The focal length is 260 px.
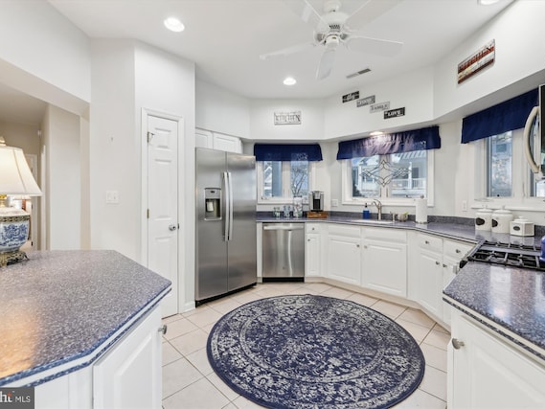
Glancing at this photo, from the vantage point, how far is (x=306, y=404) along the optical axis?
1507 millimetres

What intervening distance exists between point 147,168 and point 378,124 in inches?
111

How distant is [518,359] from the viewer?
0.75 meters

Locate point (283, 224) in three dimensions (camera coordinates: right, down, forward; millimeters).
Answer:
(163, 283, 3631)

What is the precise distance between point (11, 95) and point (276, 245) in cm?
403

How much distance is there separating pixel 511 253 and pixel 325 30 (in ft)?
6.27

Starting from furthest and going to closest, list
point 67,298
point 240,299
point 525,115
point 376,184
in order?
1. point 376,184
2. point 240,299
3. point 525,115
4. point 67,298

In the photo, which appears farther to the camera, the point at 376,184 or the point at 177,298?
the point at 376,184

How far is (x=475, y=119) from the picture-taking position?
266 centimetres

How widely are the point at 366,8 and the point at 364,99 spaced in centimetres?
198

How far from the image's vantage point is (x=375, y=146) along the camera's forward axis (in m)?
3.65

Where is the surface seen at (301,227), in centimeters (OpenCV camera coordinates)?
(41, 32, 362)

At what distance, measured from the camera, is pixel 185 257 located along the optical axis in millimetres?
2779

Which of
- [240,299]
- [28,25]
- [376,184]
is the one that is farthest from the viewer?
[376,184]

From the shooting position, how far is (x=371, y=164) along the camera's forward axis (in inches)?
153

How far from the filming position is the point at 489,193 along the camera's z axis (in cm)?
271

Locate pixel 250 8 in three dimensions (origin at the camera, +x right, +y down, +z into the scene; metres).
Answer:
(-0.17, -1.53, 2.02)

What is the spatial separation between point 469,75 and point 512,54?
41 cm

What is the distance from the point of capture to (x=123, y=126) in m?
2.42

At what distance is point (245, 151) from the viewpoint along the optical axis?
4.20 m

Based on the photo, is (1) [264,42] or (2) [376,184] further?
(2) [376,184]

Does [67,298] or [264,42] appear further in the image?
[264,42]

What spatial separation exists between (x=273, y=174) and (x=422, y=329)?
2.90 metres
